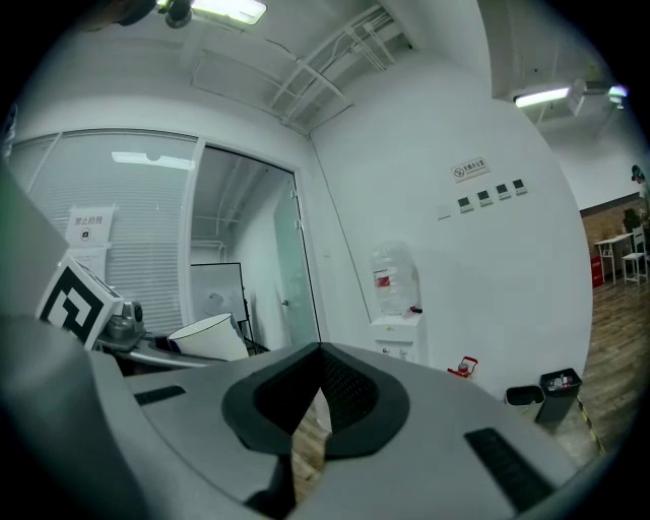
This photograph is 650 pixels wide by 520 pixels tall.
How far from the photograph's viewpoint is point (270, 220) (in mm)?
2375

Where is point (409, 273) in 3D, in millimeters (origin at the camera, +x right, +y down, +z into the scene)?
(518, 70, 856)

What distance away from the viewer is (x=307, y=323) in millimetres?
1396

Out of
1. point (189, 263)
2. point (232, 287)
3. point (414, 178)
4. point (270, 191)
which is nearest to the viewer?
point (189, 263)

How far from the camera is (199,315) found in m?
1.671

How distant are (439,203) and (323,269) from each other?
3.428ft

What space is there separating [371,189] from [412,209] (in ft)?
1.299

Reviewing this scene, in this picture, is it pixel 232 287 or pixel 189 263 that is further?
pixel 232 287

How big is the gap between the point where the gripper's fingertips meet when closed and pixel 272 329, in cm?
264.8

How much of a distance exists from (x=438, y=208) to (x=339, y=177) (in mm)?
952

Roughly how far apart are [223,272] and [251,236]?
118.3 centimetres

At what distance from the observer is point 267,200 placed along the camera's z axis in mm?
2506

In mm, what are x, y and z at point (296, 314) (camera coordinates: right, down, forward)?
(-353, 658, 1859)

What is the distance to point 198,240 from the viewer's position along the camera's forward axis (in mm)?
3637

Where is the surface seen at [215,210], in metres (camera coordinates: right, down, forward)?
(-2.731, -1.301, 3.297)

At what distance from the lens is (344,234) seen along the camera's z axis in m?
1.374

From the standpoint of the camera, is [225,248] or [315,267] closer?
[315,267]

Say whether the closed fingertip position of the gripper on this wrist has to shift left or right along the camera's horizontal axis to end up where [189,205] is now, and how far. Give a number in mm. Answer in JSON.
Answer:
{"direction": "left", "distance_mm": 881}

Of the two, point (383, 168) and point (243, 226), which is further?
point (243, 226)

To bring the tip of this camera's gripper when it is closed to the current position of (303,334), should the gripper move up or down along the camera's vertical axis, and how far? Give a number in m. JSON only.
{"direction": "down", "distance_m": 0.807}

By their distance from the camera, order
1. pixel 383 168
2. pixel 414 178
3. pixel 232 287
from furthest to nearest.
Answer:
pixel 232 287 → pixel 383 168 → pixel 414 178

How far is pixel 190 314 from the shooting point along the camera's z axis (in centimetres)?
68.3

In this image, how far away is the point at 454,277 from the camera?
79.1 centimetres

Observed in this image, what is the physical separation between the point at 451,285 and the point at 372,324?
0.568m

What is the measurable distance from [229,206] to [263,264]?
2044 mm

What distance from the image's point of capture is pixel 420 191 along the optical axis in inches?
36.08

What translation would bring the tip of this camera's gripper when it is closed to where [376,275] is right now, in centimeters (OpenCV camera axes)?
(33.8, 3.3, 83.5)
